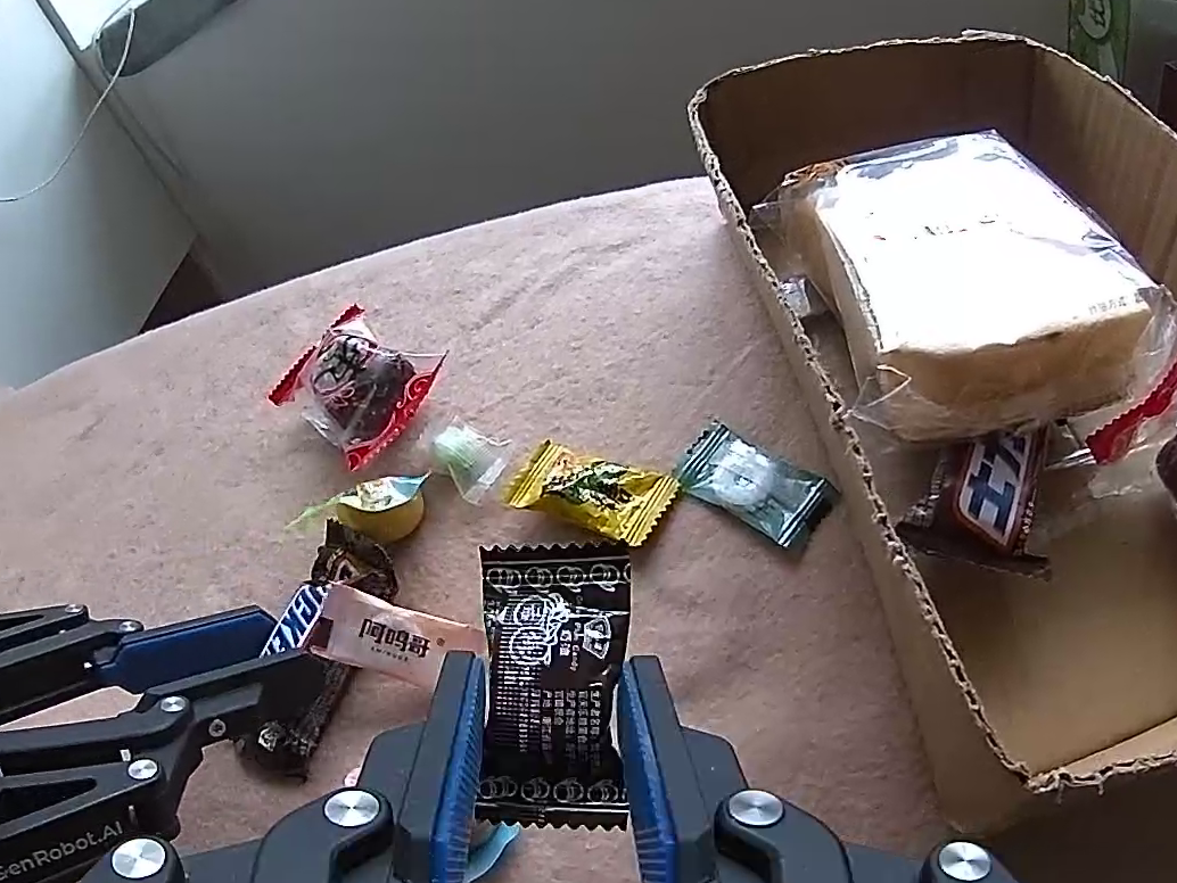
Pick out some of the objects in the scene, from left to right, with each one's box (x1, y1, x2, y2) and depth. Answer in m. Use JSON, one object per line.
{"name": "red clear snack packet", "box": [268, 305, 446, 471], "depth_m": 0.245}
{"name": "yellow wrapped candy", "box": [288, 474, 427, 543], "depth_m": 0.211}
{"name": "pink candy wrapper", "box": [306, 584, 486, 690], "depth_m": 0.188}
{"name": "yellow wrapped candy", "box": [503, 440, 680, 547], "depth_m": 0.208}
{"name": "dark green wrapped candy", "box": [674, 421, 836, 551], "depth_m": 0.190}

